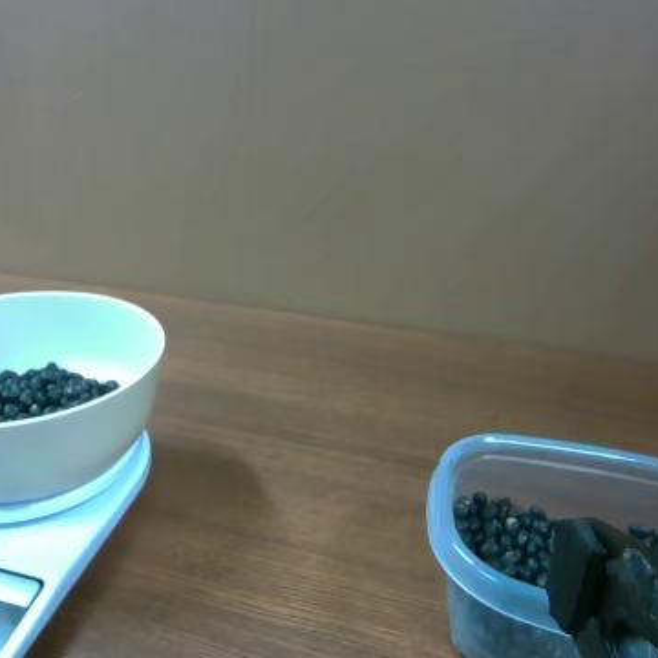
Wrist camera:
range to the scale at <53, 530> from gripper tips (millimetres): 264
range to the bowl at <21, 459> from gripper tips (millimetres): 226
